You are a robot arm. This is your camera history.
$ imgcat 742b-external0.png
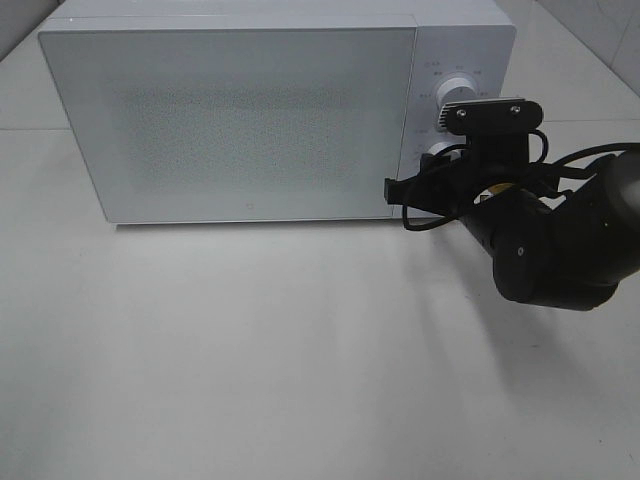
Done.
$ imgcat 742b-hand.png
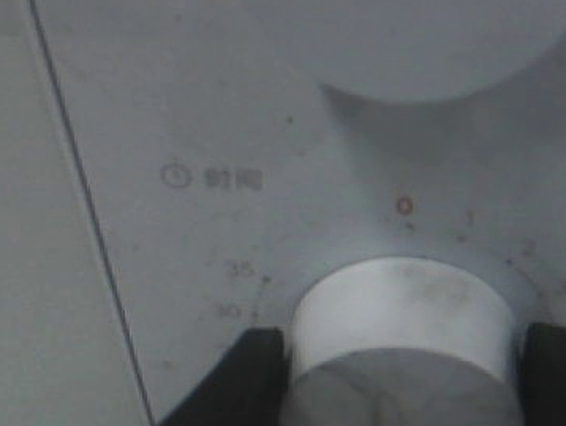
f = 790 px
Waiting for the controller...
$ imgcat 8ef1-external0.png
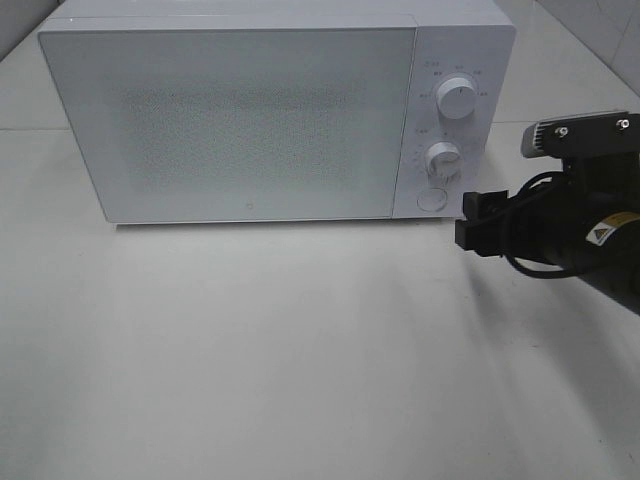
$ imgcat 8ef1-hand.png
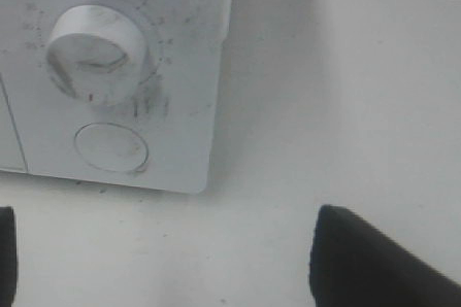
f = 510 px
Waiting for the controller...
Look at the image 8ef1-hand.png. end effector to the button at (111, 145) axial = 4.8 in.
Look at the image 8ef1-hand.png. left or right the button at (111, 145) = Left.
